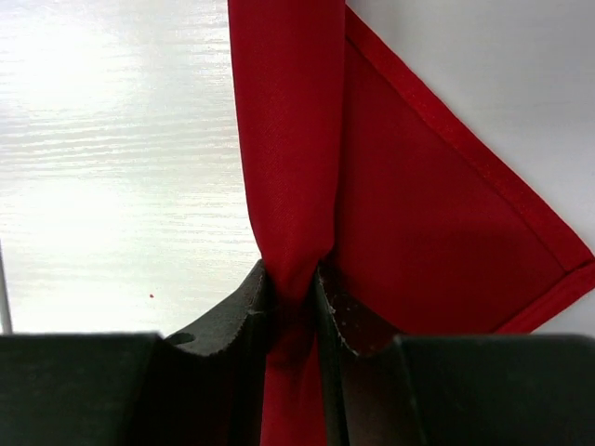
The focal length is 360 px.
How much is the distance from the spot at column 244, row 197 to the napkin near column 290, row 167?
1.6 inches
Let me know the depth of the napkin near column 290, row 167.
4.8 inches
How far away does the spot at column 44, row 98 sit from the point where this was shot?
6.8 inches
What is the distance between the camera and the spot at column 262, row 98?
4.8 inches
